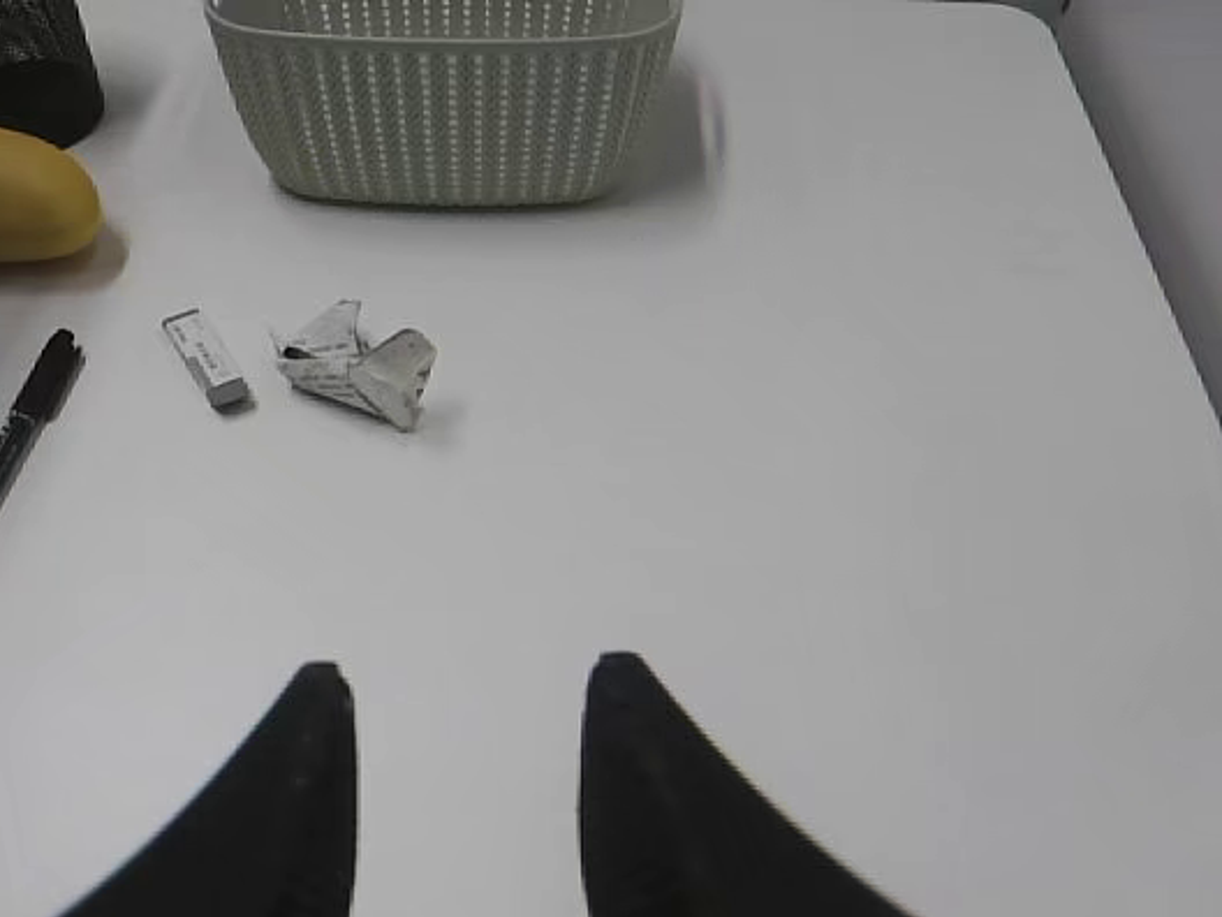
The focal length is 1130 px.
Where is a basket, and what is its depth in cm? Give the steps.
Location: (376, 103)
Edge pixels: (237, 103), (651, 103)
Size in the image = 651 - 237 = 414 px
Actual size ≈ 18.0 cm
Distance = focal length × actual size / size in the image = 1130 × 18.0 / 414 = 49.1 cm
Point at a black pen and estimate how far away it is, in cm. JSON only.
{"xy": [35, 406], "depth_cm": 44.8}
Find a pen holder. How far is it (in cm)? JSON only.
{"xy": [5, 63], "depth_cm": 53.5}
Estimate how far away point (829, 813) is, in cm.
35.3
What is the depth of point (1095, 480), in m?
0.434
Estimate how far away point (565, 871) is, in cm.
34.2
